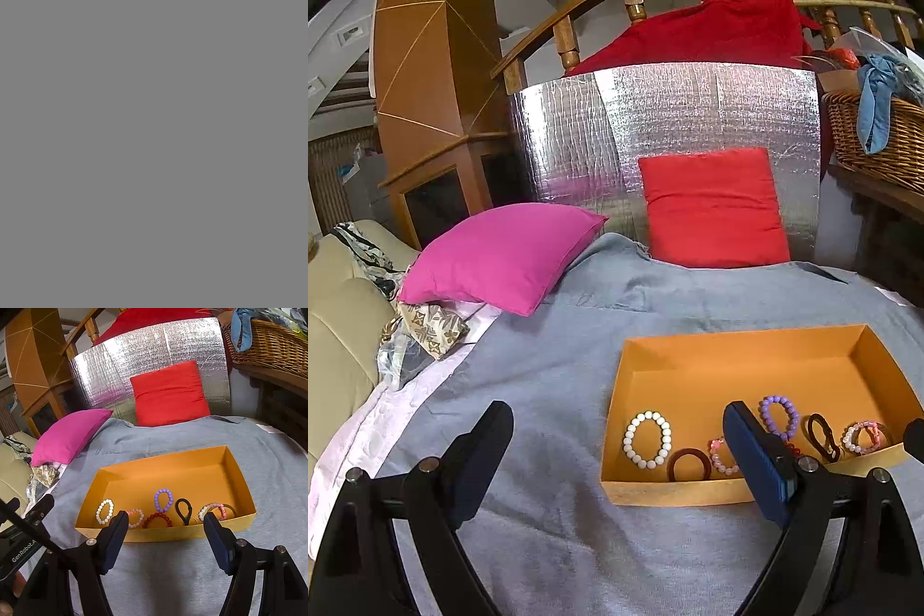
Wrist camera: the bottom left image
Q: Would you say pixel column 258, row 369 is behind pixel column 157, row 388, depth-wise, from the camera's view? Yes or no?
A: no
Q: Depth check: which is nearer the camera, pixel column 89, row 374 or the box at pixel column 162, row 533?
A: the box at pixel column 162, row 533
Q: whats closer to the camera pixel column 203, row 502 or pixel column 135, row 466
A: pixel column 203, row 502
